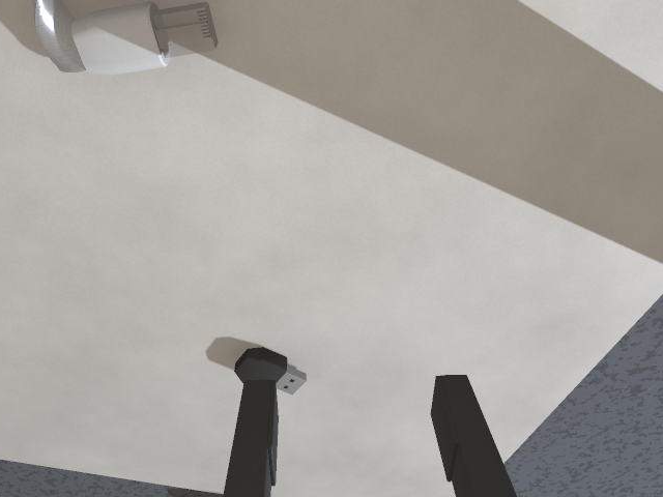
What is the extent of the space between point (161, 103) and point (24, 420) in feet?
0.630

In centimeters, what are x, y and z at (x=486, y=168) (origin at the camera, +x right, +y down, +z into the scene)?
(5.4, -2.8, 19.5)

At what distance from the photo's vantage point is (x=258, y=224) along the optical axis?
20.5 centimetres

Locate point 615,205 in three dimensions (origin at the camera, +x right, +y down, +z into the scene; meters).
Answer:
(0.103, -0.016, 0.207)

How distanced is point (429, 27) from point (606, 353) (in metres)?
0.173

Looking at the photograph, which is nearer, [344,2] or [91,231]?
[344,2]

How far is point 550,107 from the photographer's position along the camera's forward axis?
18.2 cm

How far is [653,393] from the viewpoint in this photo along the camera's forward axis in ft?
0.904

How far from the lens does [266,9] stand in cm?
16.0

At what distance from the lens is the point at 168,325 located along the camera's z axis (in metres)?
0.235

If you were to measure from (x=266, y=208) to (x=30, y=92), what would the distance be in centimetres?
8.5

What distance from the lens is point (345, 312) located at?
23.4 centimetres

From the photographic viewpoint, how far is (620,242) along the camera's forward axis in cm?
21.7

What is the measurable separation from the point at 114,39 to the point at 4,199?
83 millimetres

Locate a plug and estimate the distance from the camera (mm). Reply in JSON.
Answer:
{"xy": [268, 368], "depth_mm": 241}

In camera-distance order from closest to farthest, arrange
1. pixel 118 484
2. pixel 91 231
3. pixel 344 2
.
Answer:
pixel 344 2 < pixel 91 231 < pixel 118 484

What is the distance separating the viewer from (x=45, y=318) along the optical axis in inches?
9.07
